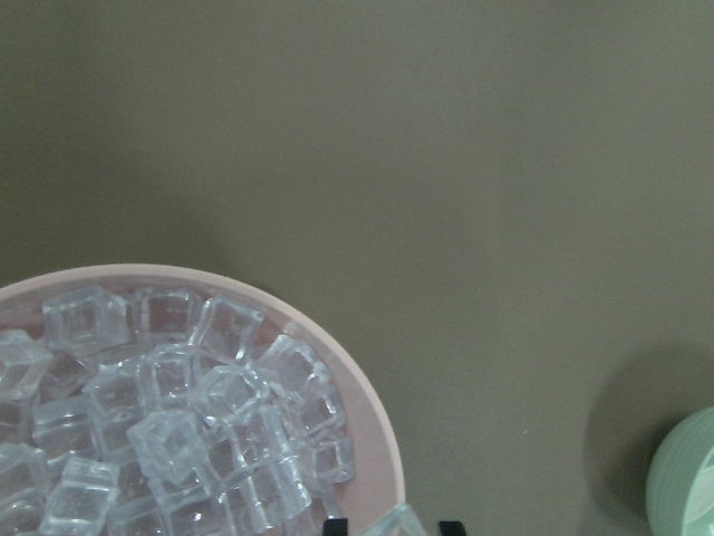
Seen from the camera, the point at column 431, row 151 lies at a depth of 30.7 centimeters.
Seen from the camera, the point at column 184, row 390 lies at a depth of 22.6 centimeters.
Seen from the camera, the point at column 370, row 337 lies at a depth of 30.6 centimeters.
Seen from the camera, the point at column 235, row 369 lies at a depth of 22.9 centimeters.
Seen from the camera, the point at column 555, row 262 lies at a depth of 33.7 centimeters.
